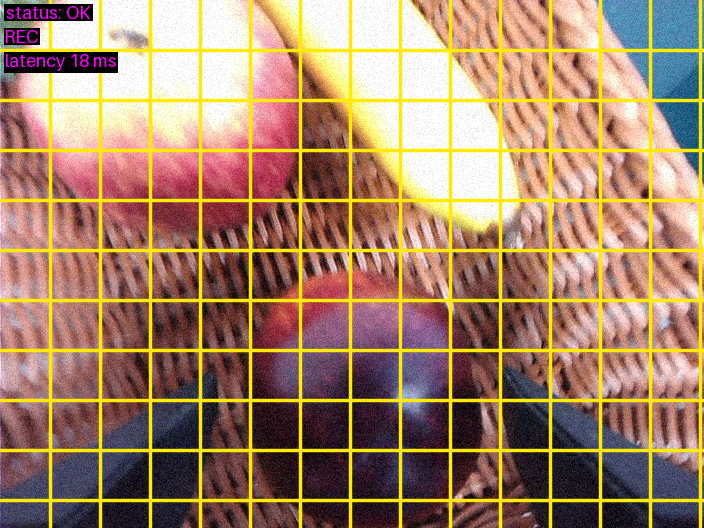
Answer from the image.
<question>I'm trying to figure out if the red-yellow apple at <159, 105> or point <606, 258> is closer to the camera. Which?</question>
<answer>red-yellow apple at <159, 105></answer>
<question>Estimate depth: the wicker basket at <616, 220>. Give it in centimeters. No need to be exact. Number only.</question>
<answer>14</answer>
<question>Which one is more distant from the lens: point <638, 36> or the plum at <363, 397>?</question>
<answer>point <638, 36></answer>
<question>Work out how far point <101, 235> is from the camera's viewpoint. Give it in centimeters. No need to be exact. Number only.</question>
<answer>17</answer>
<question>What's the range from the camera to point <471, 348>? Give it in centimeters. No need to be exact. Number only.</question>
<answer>17</answer>
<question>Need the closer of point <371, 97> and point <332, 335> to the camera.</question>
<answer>point <332, 335></answer>
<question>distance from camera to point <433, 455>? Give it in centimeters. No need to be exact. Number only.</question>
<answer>11</answer>
